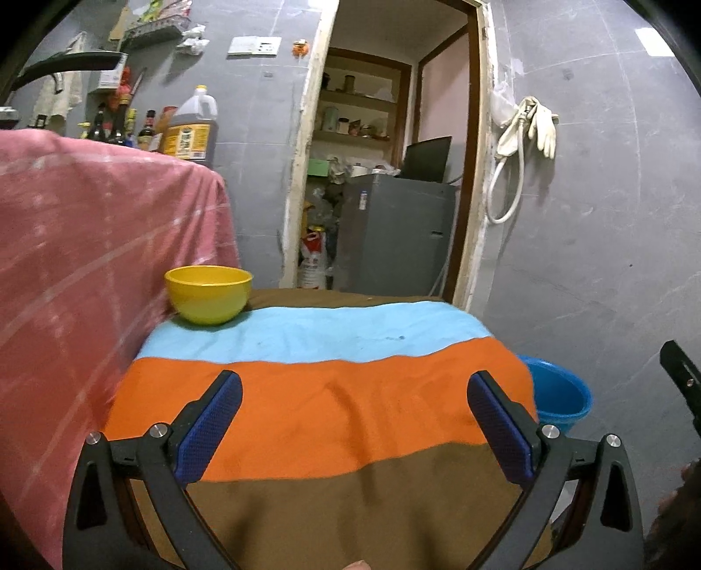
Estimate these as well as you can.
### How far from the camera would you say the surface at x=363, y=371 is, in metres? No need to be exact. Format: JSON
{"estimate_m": 0.29}

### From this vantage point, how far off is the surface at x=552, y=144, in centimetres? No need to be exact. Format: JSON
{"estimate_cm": 62}

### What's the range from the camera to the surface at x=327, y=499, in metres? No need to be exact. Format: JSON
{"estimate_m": 0.15}

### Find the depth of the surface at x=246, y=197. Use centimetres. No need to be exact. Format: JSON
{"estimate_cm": 75}

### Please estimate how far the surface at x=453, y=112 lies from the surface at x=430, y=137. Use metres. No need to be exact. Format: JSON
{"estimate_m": 0.30}

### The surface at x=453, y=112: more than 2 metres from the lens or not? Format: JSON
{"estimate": false}

